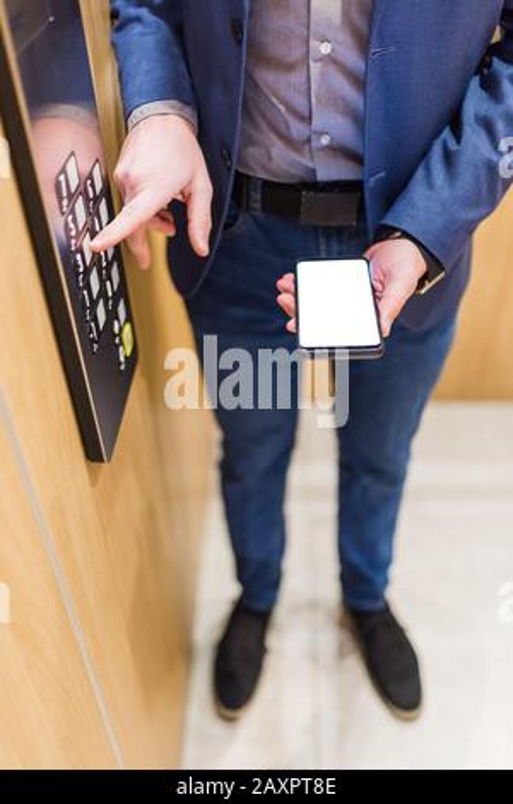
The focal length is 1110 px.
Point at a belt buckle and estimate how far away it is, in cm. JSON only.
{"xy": [329, 207], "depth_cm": 160.6}
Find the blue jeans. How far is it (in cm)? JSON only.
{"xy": [274, 428], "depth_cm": 192.0}
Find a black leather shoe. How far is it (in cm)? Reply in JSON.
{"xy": [240, 661], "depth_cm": 223.1}
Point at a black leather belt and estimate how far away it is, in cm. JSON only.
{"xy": [301, 201], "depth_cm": 160.1}
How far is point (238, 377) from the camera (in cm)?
185.9
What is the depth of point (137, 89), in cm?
153.4
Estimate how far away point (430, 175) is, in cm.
152.4
